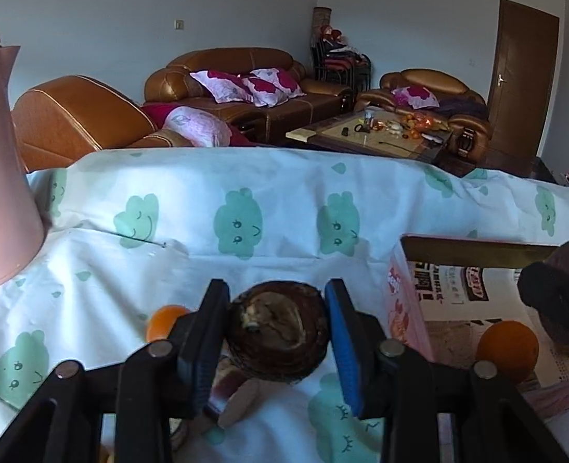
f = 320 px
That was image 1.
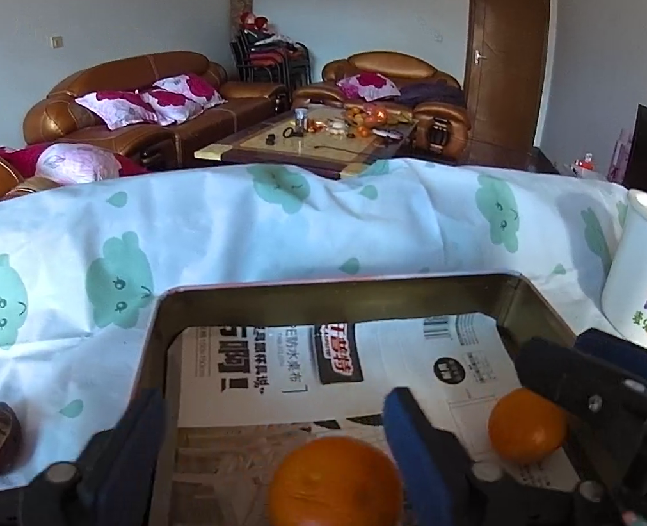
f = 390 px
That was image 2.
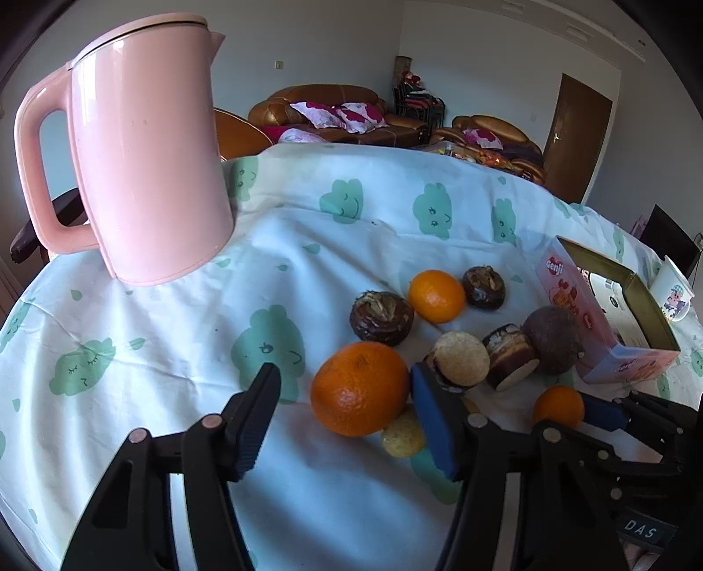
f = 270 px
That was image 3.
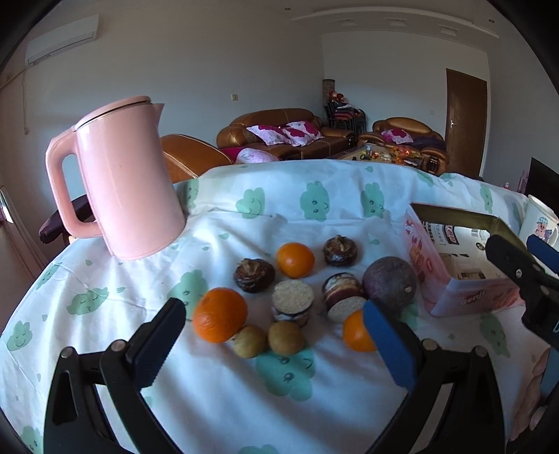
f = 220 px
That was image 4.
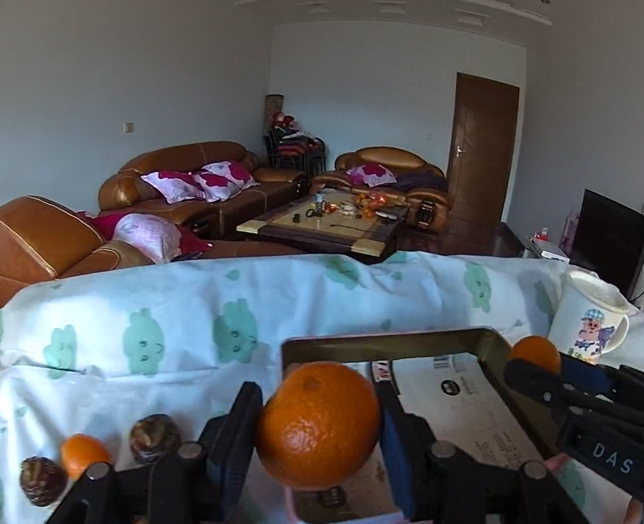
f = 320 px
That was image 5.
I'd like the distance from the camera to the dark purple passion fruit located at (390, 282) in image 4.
5.8 inches

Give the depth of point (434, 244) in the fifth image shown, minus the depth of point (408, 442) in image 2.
118.1 inches

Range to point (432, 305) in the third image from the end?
6.5 inches

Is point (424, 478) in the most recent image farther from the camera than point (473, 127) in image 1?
no

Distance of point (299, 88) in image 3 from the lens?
79.0 inches

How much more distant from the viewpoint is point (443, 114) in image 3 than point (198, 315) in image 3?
122.2 inches

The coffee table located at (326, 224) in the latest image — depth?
70.3 inches

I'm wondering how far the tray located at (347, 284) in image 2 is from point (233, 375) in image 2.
2.9 inches

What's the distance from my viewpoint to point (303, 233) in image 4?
11.1 inches

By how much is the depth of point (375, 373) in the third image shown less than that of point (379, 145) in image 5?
159.7 inches

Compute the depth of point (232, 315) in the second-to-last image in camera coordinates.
5.7 inches

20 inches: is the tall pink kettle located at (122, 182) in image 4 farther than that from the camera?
no

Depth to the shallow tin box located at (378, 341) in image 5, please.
10.0 inches

